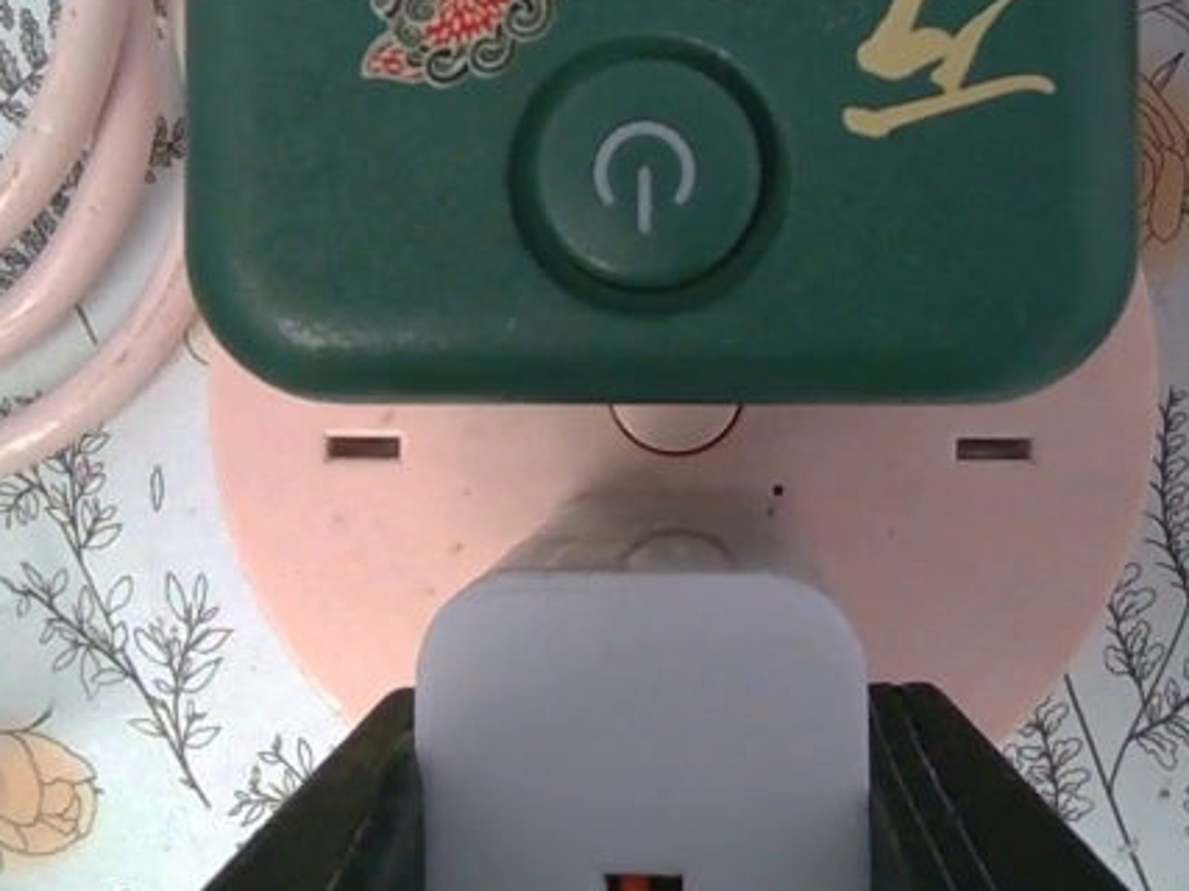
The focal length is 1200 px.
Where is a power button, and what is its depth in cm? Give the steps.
Position in the image: (647, 165)
Edge pixels: (527, 175), (764, 175)
Size in the image = 764 − 527 = 237 px
Actual size ≈ 1.3 cm
Distance = focal length × actual size / size in the image = 1200 × 1.3 / 237 = 6.6 cm
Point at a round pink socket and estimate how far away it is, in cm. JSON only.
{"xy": [959, 510], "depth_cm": 12.5}
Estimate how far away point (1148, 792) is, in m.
0.151
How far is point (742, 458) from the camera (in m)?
0.126
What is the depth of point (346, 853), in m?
0.067
